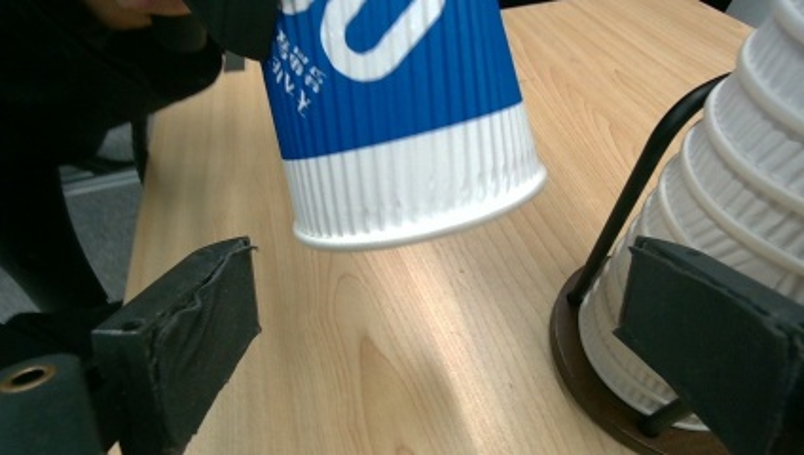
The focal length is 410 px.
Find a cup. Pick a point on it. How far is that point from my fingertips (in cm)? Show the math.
Where the fingertips would meet: pixel (433, 251), depth ~ 11.2 cm
Cup: pixel (404, 122), depth ~ 9.0 cm
Ahead = object depth - fingertip depth = 9.0 - 11.2 = -2.2 cm
Right of the fingertips ~ -0.8 cm
Down from the fingertips ~ -2.9 cm
Total distance = sqrt(ahead**2 + right**2 + down**2) = sqrt((-2.2)**2 + (-0.8)**2 + (-2.9)**2) = 3.7 cm
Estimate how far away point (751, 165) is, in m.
0.098
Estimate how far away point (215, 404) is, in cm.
19.5
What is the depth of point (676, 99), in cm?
34.9
